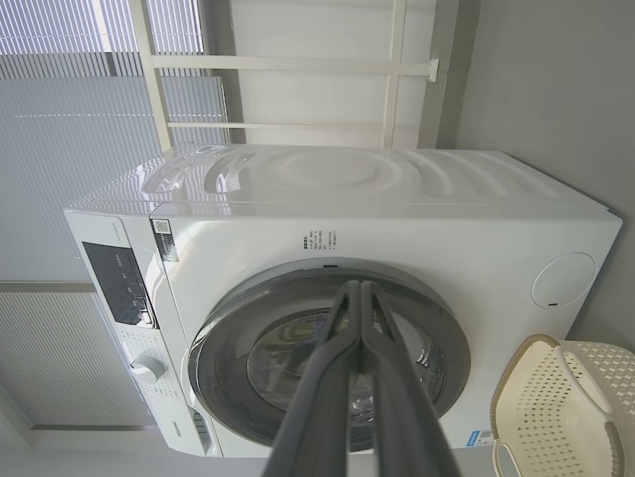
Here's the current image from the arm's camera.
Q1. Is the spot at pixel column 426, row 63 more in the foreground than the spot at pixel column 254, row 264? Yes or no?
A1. no

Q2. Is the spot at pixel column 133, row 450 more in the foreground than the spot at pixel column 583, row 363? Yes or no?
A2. no

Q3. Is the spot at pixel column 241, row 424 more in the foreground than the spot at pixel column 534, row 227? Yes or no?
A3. no

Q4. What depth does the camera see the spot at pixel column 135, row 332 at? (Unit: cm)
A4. about 55.5 cm

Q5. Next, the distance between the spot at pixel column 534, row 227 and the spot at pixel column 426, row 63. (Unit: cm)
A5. about 76.3 cm

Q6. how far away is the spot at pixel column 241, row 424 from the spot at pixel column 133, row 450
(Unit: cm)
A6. about 177.5 cm

